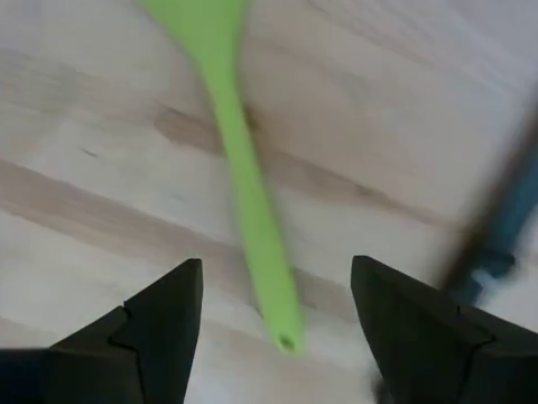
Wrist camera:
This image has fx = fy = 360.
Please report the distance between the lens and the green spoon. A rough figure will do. 5 inches
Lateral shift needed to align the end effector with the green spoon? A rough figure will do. Left 1 inch
